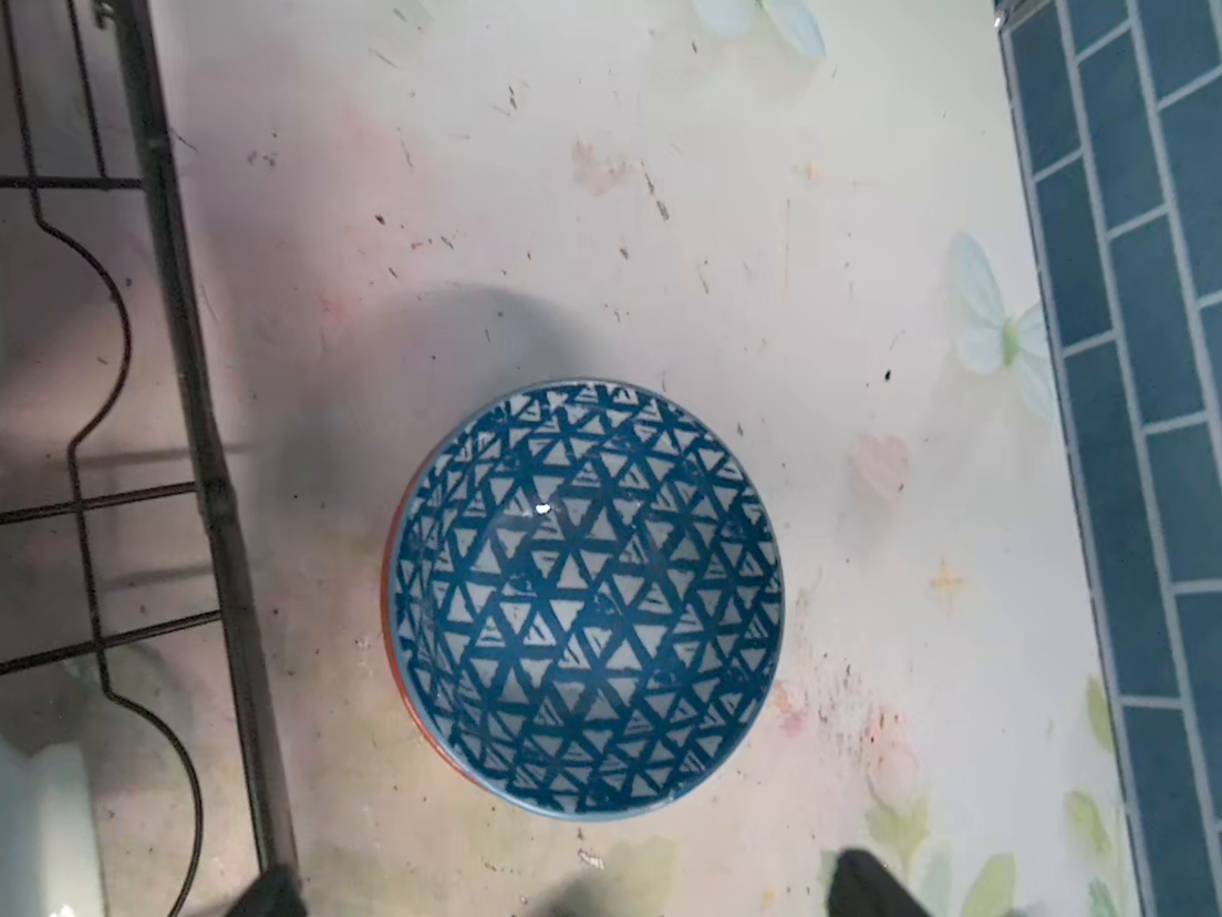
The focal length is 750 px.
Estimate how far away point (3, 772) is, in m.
0.148
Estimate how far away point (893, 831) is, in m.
0.337
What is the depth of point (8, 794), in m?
0.145
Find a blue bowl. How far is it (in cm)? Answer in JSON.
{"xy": [581, 544], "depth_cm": 26.5}
